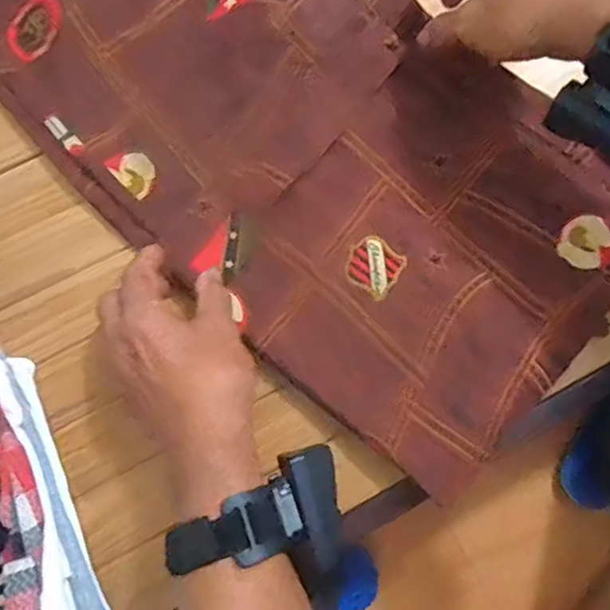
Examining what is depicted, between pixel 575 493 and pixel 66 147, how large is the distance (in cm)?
68.6

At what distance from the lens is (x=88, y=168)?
0.471 m

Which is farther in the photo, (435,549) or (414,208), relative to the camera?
(435,549)

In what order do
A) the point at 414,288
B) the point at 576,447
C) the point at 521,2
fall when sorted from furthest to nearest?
the point at 576,447 > the point at 414,288 > the point at 521,2

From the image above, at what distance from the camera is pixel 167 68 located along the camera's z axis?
1.583ft

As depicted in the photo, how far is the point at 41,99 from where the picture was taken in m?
0.492

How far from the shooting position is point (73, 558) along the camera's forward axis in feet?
1.350

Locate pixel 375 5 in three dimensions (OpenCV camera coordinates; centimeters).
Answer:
(5.7, -23.0, 46.4)

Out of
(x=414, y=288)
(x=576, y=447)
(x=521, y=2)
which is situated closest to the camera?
(x=521, y=2)

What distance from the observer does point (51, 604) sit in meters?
0.378

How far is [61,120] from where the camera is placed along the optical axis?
479 millimetres

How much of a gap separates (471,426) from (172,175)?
28.6 centimetres

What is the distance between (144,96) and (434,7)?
0.235 meters

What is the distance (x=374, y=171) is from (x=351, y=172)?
0.017 m

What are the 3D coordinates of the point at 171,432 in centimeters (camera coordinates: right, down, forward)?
(-7.4, 7.3, 35.3)

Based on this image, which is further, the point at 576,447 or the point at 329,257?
the point at 576,447

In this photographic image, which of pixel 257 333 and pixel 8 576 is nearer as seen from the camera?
pixel 8 576

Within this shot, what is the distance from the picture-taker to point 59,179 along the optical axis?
19.12 inches

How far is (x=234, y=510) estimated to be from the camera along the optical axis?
314 millimetres

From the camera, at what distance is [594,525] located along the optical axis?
2.400 feet

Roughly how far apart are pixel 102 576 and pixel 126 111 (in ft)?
1.112

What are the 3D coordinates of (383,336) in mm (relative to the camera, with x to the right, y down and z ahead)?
(58, 23, 423)

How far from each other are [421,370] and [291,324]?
97 mm
